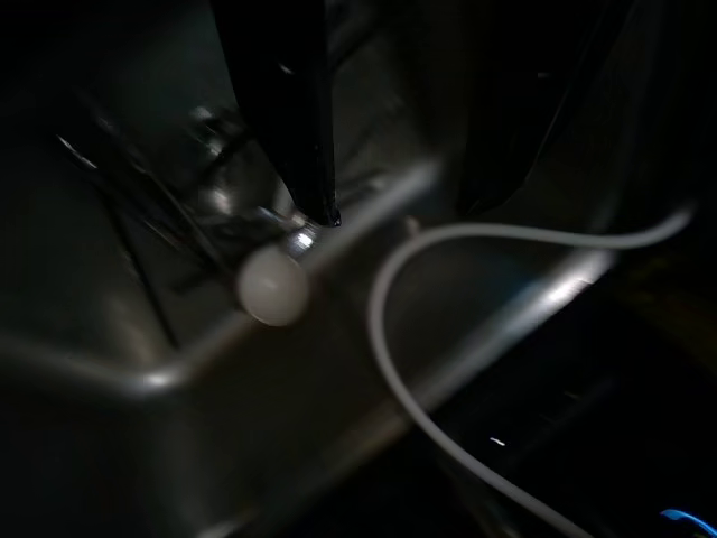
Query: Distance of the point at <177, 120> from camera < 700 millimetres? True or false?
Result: True.
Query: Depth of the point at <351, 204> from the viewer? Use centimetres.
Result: 49.8 centimetres.
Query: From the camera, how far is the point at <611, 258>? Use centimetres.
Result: 41.9 centimetres.
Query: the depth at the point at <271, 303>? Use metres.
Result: 0.467 metres.
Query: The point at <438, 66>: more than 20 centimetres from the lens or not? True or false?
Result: True.
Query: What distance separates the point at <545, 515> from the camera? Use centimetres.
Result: 33.9 centimetres.
